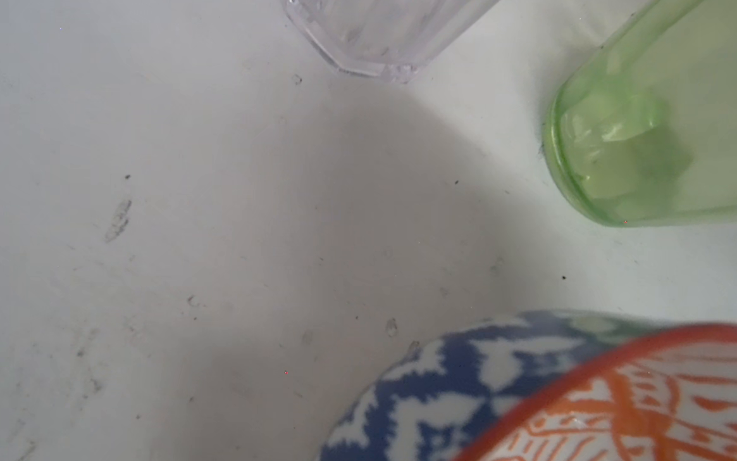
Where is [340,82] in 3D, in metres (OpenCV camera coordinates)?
(-0.011, -0.047, 0.152)

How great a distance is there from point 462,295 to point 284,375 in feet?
0.22

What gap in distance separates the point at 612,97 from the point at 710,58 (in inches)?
1.12

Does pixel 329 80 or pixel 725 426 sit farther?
pixel 329 80

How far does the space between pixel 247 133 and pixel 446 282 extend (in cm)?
8.1

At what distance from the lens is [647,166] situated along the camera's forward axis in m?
0.15

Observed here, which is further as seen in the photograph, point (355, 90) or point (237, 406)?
point (355, 90)

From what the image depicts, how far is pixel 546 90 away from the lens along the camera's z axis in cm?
19.0

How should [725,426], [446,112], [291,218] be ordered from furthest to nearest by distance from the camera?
1. [446,112]
2. [291,218]
3. [725,426]

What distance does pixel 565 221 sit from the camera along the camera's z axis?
18.0 cm

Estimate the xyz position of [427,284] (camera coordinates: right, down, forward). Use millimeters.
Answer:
(19, 17, 150)

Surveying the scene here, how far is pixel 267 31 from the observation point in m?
0.14

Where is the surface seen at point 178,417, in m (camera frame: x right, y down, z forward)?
(-0.053, 0.049, 0.109)

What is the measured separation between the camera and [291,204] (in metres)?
0.14

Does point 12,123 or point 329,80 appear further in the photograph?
point 329,80

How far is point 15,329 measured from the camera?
3.80 inches

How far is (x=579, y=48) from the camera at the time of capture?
20.2 centimetres

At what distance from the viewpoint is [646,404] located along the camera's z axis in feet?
0.36

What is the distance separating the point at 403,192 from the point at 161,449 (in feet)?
0.35

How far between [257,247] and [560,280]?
0.373 ft

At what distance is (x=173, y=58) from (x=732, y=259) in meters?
0.24

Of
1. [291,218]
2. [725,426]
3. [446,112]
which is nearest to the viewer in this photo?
[725,426]

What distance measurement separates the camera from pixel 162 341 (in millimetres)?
111
